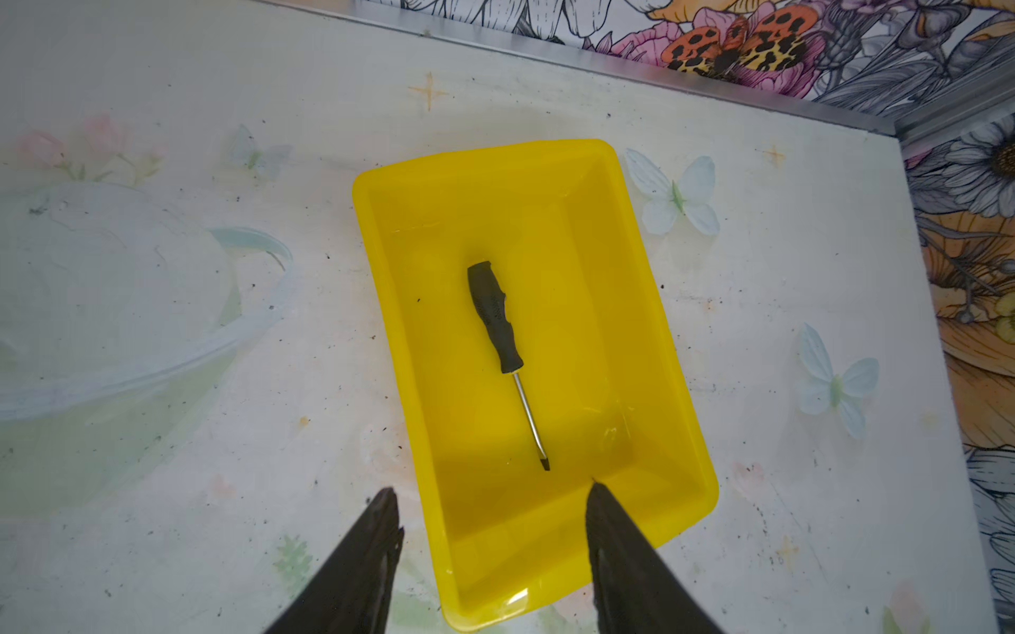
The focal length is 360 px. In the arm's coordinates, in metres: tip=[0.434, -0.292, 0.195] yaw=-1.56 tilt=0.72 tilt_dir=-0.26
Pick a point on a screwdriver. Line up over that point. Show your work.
Screwdriver: pixel (508, 351)
Going straight down, the gripper lands at: (437, 437)
Gap right in the picture ≈ 0.049 m
Gap up in the picture ≈ 0.057 m
Picture right, in the arm's axes = (cos(yaw), sin(yaw)) = (cos(-1.56), sin(-1.56)) = (0.011, -1.000)
Picture up, in the arm's axes = (-sin(yaw), cos(yaw)) = (1.000, 0.011)
Move = gap right * picture right + gap up * picture up = 0.049 * (0.011, -1.000) + 0.057 * (1.000, 0.011) = (0.058, -0.048) m
New position = tip + move = (0.434, -0.292) + (0.058, -0.048) = (0.492, -0.340) m
Distance to move = sqrt(0.058^2 + (-0.048)^2) = 0.075 m
Lined up to begin with (within 0.02 m)? 0.075 >= 0.02, so no
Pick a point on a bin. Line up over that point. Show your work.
Bin: pixel (483, 182)
Going straight down, the gripper lands at: (437, 437)
Gap right in the picture ≈ 0.022 m
Gap up in the picture ≈ 0.159 m
Picture right, in the arm's axes = (cos(yaw), sin(yaw)) = (cos(-1.56), sin(-1.56)) = (0.011, -1.000)
Picture up, in the arm's axes = (-sin(yaw), cos(yaw)) = (1.000, 0.011)
Move = gap right * picture right + gap up * picture up = 0.022 * (0.011, -1.000) + 0.159 * (1.000, 0.011) = (0.159, -0.020) m
New position = tip + move = (0.434, -0.292) + (0.159, -0.020) = (0.593, -0.312) m
Distance to move = sqrt(0.159^2 + (-0.020)^2) = 0.160 m
Lined up to begin with (within 0.02 m)? 0.160 >= 0.02, so no
